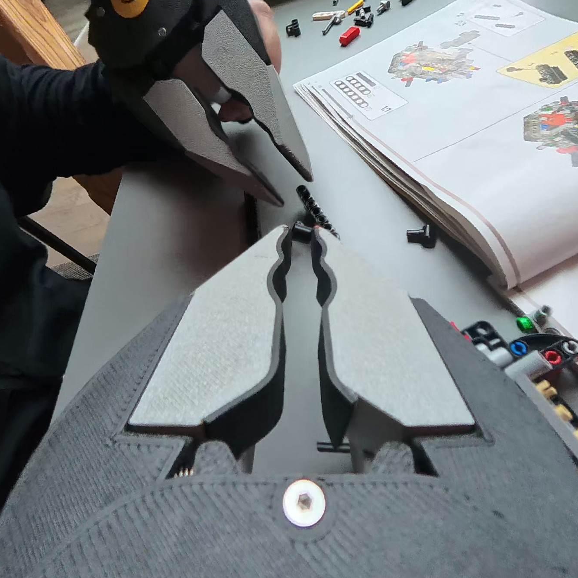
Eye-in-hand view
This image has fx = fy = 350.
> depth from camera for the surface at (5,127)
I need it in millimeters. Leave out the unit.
317
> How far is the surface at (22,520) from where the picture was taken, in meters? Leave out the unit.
0.056
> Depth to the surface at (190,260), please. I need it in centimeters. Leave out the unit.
25.2
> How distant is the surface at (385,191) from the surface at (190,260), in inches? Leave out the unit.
5.7
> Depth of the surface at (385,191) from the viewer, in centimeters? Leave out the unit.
22.8
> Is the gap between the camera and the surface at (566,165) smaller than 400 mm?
yes
